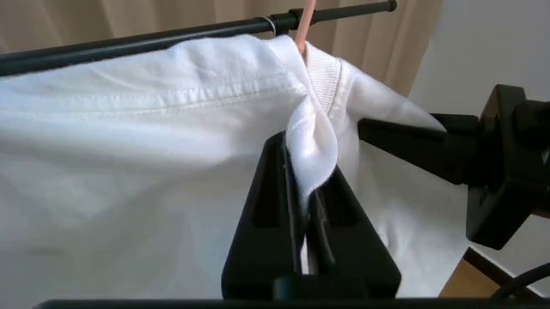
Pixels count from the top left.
**What's the range from the camera to pixel (x=369, y=64)? Roughly is fine.**
41 inches

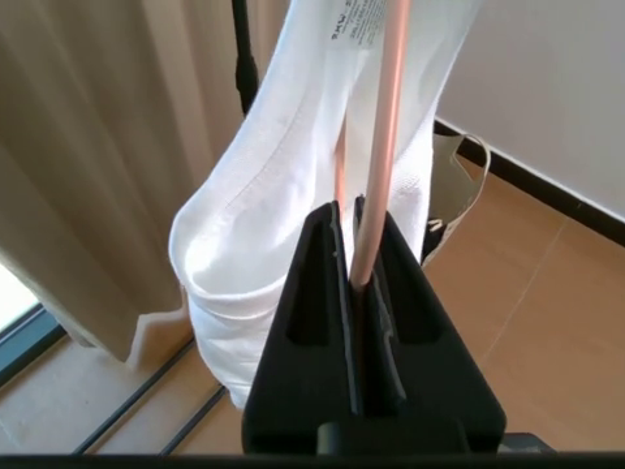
**What's the range from the camera to pixel (x=108, y=411)? Roughly is fine.**
43 inches

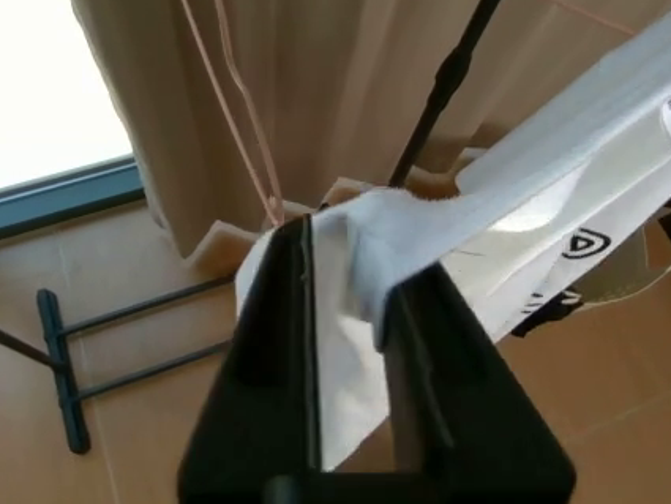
**What's the range from the camera to pixel (x=128, y=40)? Roughly is fine.**
27 inches

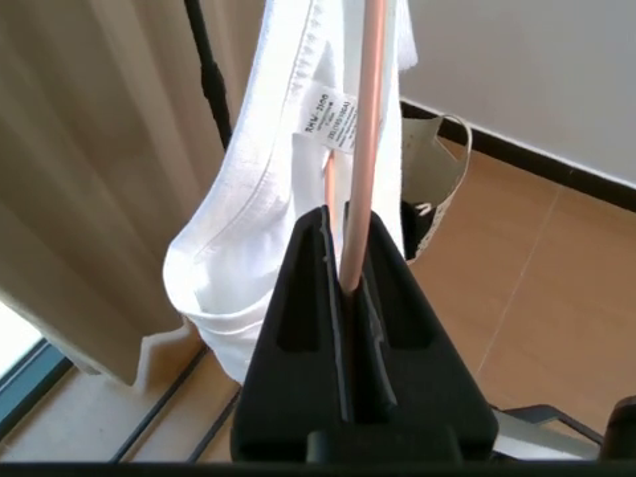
**What's the range from the camera to pixel (x=45, y=355)? Roughly is fine.**
47 inches

